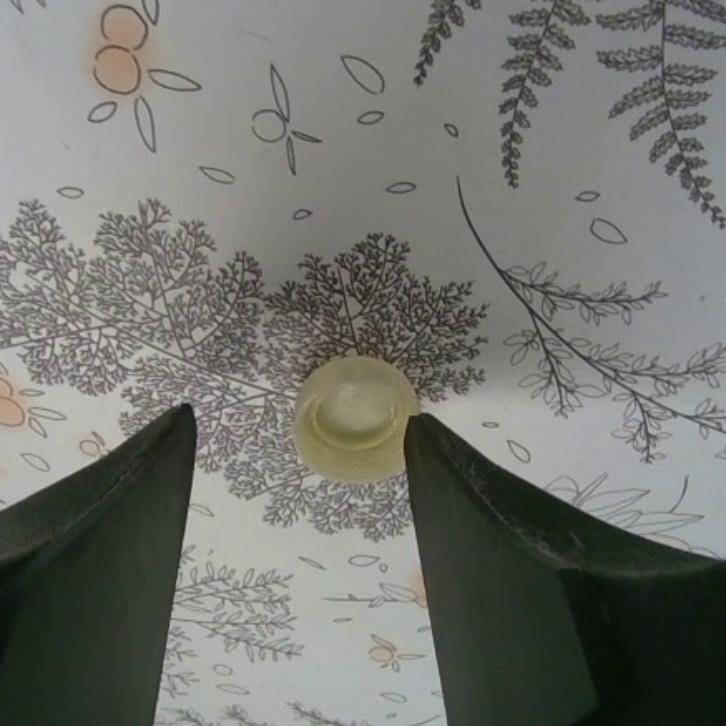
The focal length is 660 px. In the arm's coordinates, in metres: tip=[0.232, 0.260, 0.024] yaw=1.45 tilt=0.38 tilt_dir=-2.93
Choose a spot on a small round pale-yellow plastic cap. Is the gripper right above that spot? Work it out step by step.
Small round pale-yellow plastic cap: at (356, 417)
Going straight down, the gripper lands at: (302, 404)
Gap right in the image: about 0.013 m
Gap up in the image: about -0.002 m
Image right, in the arm's axes = (cos(yaw), sin(yaw)) = (cos(1.45), sin(1.45)) = (0.121, 0.993)
Image up, in the arm's axes = (-sin(yaw), cos(yaw)) = (-0.993, 0.121)
Move = gap right * image right + gap up * image up = 0.013 * (0.121, 0.993) + (-0.002) * (-0.993, 0.121) = (0.004, 0.013) m
Target = tip + move = (0.232, 0.260) + (0.004, 0.013) = (0.236, 0.273) m
Length of the move = sqrt(0.004^2 + 0.013^2) = 0.014 m
Lined up (within 0.02 m)? 0.014 < 0.02, so yes
